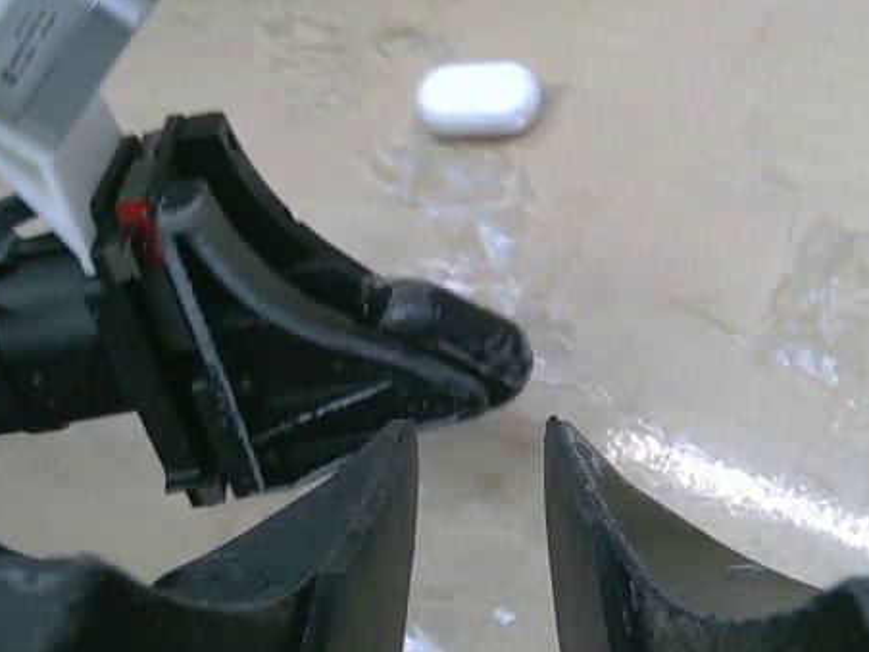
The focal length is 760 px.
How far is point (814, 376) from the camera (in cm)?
34.0
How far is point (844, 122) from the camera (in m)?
0.374
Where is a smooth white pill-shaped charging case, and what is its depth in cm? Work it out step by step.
Pixel: (466, 99)
Edges: (418, 100), (541, 100)
Span in the image = 541 - 418 = 123 px
Physical span ≈ 6.6 cm
Distance = focal length · physical span / span in the image = 760 · 6.6 / 123 = 40.8 cm
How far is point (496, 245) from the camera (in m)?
0.391
